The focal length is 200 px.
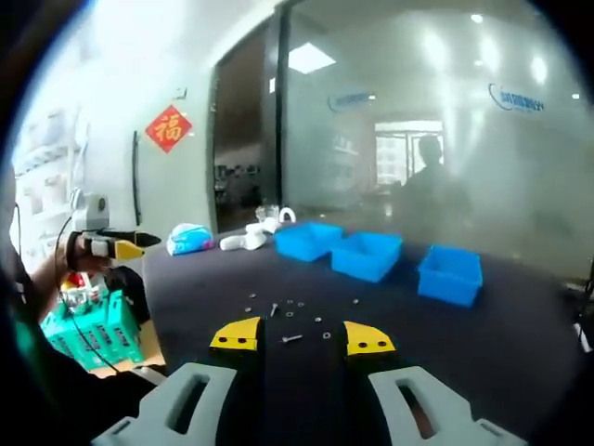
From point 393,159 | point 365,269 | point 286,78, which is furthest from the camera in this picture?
point 286,78

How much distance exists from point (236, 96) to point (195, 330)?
5.129ft

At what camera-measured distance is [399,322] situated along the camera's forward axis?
0.233m

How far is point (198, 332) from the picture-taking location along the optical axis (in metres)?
0.213

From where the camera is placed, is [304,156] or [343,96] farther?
[304,156]

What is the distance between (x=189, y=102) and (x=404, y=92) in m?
1.694

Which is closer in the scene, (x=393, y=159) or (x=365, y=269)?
(x=365, y=269)

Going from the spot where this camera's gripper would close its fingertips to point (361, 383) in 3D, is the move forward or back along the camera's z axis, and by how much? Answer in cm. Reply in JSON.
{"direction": "back", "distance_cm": 7.5}

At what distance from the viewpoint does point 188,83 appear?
3.819 ft

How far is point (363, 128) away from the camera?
2.093 ft

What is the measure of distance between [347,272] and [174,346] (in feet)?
1.107

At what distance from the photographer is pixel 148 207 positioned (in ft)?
4.036

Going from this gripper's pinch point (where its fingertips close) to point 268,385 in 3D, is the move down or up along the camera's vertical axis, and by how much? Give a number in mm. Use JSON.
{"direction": "down", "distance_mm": 101}

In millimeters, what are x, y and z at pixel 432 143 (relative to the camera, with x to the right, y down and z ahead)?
(399, -273, 489)

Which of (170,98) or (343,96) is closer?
(343,96)

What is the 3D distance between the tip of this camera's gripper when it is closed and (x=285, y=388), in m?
0.108

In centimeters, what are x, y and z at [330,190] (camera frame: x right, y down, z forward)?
(9.8, -16.4, 80.3)

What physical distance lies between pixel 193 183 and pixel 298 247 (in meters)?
1.461

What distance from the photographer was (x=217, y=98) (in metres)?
1.370

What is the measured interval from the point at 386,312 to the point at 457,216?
45.3cm

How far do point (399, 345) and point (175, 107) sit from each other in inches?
78.31

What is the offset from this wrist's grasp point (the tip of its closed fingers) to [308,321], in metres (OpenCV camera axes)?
(-0.009, 0.073, 0.128)

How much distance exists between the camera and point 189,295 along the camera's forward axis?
0.296 meters

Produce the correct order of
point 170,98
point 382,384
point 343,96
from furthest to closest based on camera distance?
point 170,98 > point 343,96 > point 382,384

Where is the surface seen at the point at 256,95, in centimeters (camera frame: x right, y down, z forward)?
(-33.3, -88.3, 104.6)

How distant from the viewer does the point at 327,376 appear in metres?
0.161

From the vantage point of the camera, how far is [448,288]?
254 mm
